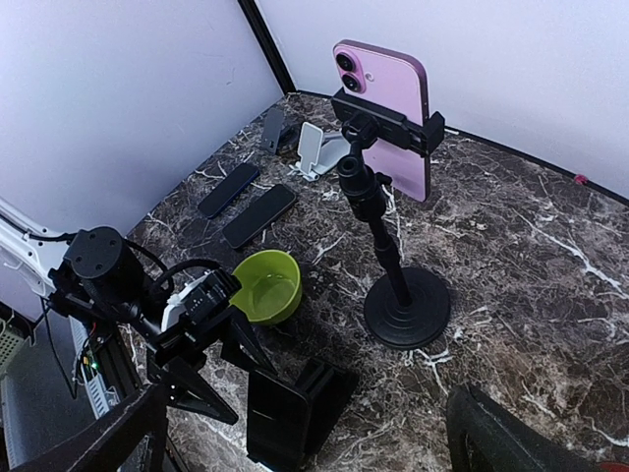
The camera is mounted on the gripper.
> Need to know if point 538,183 is further from the camera than point 185,109.
Options: Yes | No
No
> Which has more distance from the camera: point 536,282 or point 316,12?
Options: point 536,282 | point 316,12
point 316,12
> I want to know how far point 171,105 is from point 538,183.
Options: 0.21 m | 0.80 m | 0.41 m | 1.56 m
0.80 m
> Is point 171,105 less than 1 m out from the lens?
Options: No | Yes
Yes
> How much distance separates the camera from point 245,454?
Options: 0.62 m | 0.36 m
0.36 m
> Depth to point 188,13, please.
Options: 0.66 m | 0.36 m | 0.19 m | 1.23 m
0.66 m
> Q: distance between point 245,454 and point 536,282?
Options: 0.43 m | 0.67 m
0.43 m
> How far apart are point 185,109 and point 188,13 in real space, point to point?
Options: 0.16 m | 0.25 m
0.25 m
